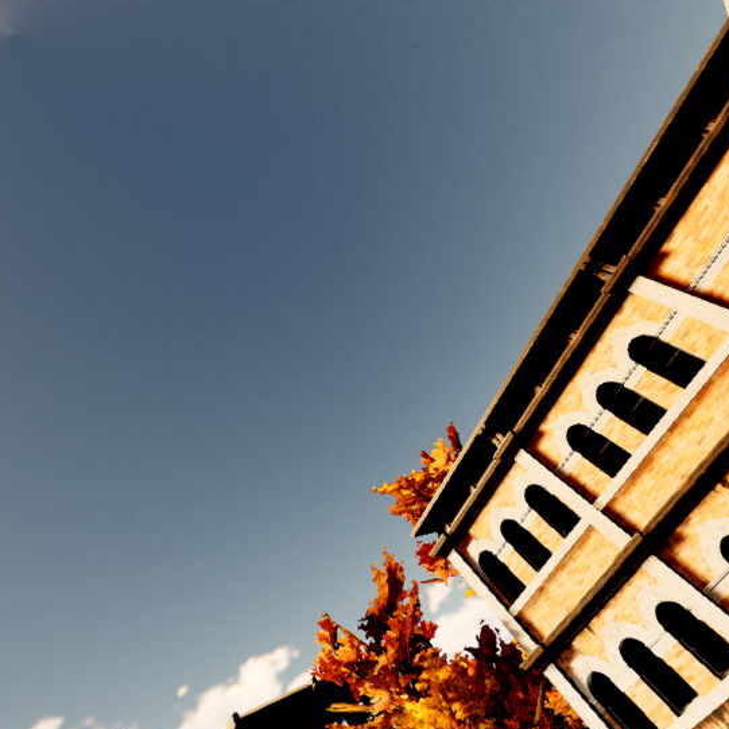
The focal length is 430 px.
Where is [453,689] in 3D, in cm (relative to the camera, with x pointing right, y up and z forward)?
(194, -702, 901)

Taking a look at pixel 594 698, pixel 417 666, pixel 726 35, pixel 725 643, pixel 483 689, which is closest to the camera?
pixel 725 643

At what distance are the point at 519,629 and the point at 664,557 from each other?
3.25 meters

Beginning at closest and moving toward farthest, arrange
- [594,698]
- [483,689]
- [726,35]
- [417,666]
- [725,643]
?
[725,643]
[726,35]
[594,698]
[483,689]
[417,666]

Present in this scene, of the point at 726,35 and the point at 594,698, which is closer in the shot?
the point at 726,35

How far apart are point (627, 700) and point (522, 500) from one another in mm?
3693

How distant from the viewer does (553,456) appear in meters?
8.73

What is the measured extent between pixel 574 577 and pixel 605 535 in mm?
1133

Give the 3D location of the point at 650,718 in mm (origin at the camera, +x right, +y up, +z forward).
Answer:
(4804, -5962, 7050)

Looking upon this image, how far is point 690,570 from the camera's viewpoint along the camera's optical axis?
6.91 m

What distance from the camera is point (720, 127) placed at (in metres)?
7.22

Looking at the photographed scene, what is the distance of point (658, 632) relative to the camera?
7.10m

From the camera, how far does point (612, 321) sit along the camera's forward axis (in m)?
8.22

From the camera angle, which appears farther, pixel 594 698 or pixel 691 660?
pixel 594 698

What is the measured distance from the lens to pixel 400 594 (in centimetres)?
1207

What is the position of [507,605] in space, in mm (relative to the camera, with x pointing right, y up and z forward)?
(3077, -5191, 9056)

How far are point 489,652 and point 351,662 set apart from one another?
334 cm

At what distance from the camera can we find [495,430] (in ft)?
31.0

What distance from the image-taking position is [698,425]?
7073mm

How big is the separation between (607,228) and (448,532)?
7.25 m

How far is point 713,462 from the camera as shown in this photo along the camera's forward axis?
6.79 metres

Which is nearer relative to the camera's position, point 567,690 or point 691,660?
point 691,660

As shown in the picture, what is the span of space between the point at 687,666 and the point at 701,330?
5406 millimetres
